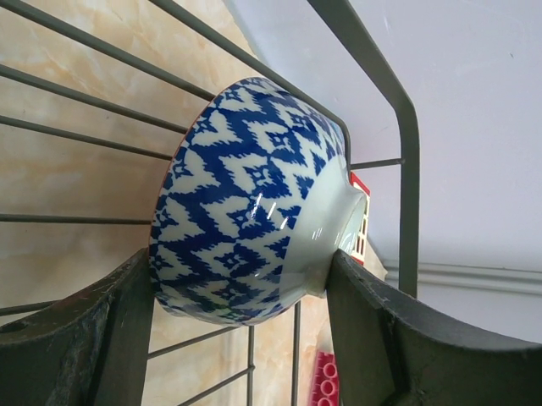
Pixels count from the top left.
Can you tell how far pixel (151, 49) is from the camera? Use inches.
7.5 in

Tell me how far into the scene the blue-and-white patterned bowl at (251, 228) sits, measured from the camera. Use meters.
0.114 m

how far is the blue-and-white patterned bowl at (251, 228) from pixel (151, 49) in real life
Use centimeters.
13.1 cm

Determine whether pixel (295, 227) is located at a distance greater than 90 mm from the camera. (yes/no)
Yes

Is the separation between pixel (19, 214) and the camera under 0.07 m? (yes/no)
No

